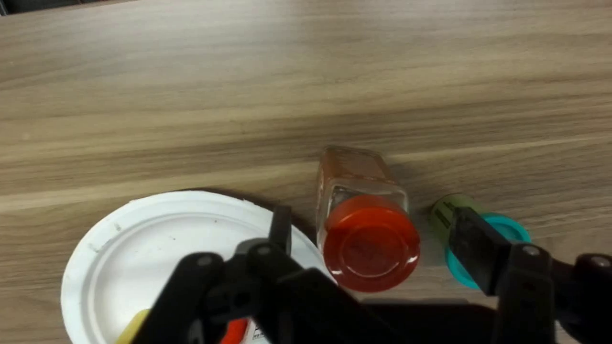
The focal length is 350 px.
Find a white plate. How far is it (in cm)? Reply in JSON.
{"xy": [170, 225], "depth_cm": 26.3}
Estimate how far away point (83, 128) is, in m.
0.245
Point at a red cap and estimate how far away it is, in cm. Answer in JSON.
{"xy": [370, 246], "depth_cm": 15.4}
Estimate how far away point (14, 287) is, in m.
0.286
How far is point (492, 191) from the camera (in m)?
0.260
